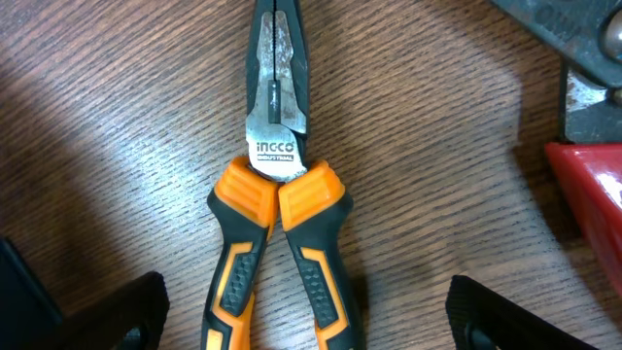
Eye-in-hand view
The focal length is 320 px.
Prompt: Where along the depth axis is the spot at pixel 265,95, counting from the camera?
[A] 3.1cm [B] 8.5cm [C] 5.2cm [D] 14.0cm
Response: [B] 8.5cm

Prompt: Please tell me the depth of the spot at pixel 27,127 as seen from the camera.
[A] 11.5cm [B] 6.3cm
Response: [A] 11.5cm

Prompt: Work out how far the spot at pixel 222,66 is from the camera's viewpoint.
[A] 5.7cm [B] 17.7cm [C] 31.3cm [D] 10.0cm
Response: [D] 10.0cm

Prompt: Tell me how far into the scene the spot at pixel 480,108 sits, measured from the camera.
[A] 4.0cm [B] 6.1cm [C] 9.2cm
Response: [C] 9.2cm

